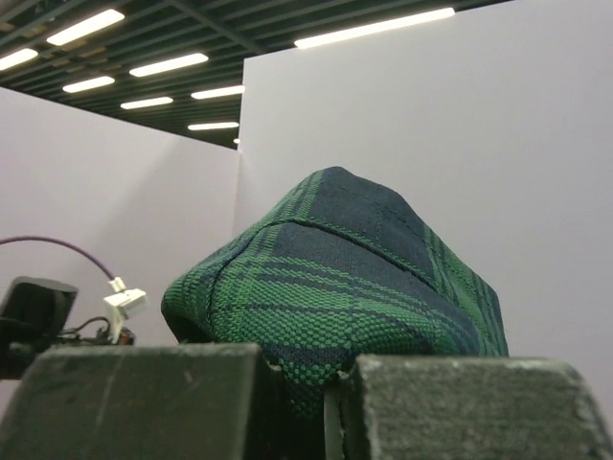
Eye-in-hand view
Measured from the camera, the point at (15, 202) is 70.4 centimetres away.
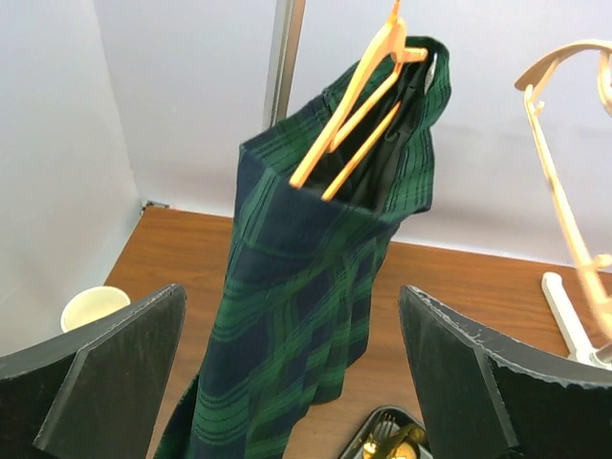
Measured from the camera, the point at (39, 295) is 51.1 centimetres away.
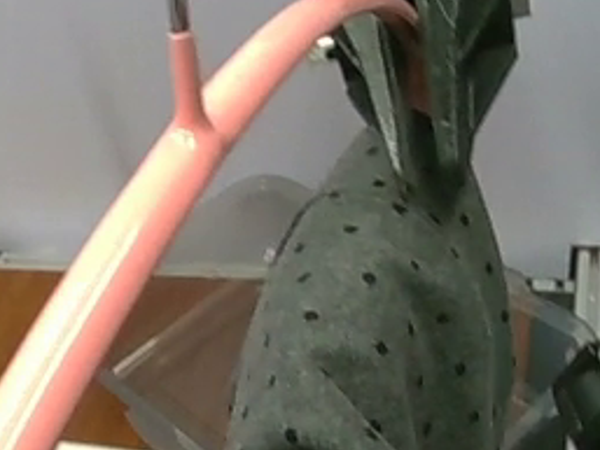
Measured from the camera, the point at (73, 103) is 98.6 centimetres away.
